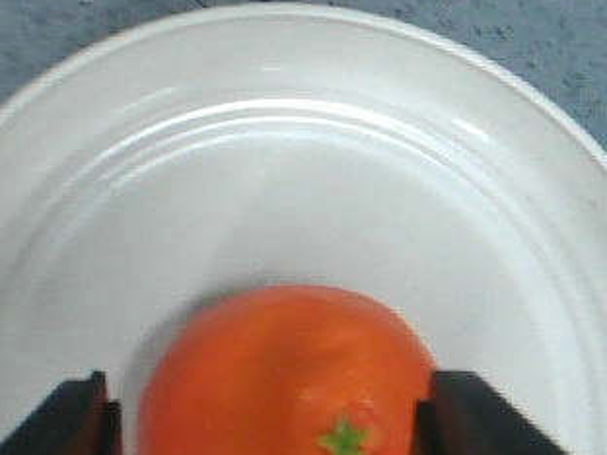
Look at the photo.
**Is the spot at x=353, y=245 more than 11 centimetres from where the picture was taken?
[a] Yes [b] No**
a

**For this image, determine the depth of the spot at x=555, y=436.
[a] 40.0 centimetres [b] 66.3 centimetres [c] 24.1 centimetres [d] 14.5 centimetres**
c

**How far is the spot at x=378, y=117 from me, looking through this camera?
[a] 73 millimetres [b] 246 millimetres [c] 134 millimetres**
b

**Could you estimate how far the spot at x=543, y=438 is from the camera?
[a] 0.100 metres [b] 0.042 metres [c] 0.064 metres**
a

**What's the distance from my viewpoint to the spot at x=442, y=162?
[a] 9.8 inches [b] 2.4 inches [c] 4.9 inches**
a

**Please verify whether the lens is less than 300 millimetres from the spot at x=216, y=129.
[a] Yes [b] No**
a

